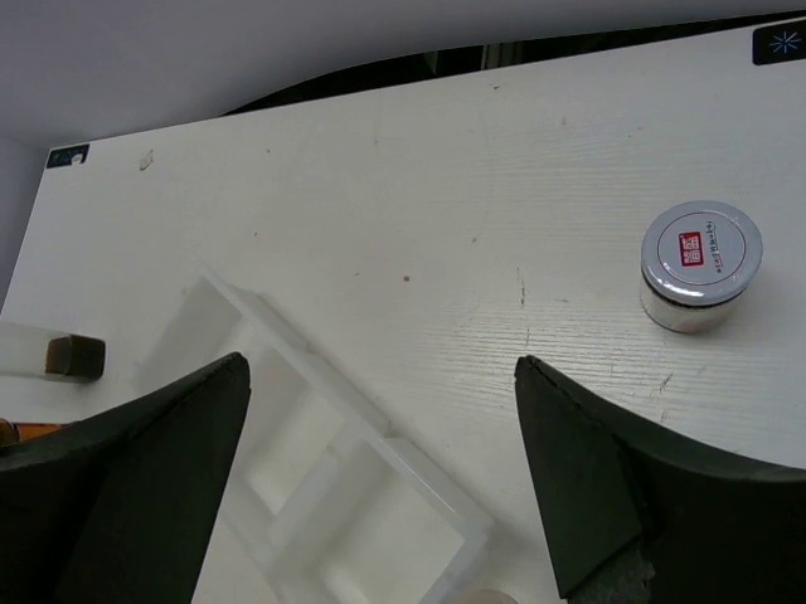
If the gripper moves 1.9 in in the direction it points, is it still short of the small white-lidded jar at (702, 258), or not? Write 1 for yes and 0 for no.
1
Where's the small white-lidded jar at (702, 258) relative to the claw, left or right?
Right, as far as I can tell.
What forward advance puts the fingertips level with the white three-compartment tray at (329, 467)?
I'd say 0.060 m.
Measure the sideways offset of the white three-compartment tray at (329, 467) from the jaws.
For the white three-compartment tray at (329, 467): 0.050 m left.
